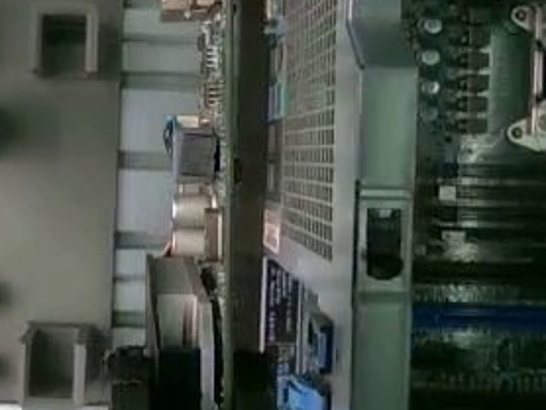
**Give me the range from the camera to the surface at 474,342. No need to be exact.**
39 cm

**Next, the distance between the surface at 452,363 and the surface at 42,385. No need to be exact.**
19 cm

**Determine whether the surface at 163,189 is positioned at a distance of less than 60 cm from the camera.**
yes

**At what distance from the camera does the surface at 81,246 appear? No need to be exact.**
37 cm

**What distance separates the surface at 61,326 from the camera? No need to be exact.**
36 cm

**Compute the depth of the surface at 42,385 in camera coordinates. No need to be exact.**
34 cm

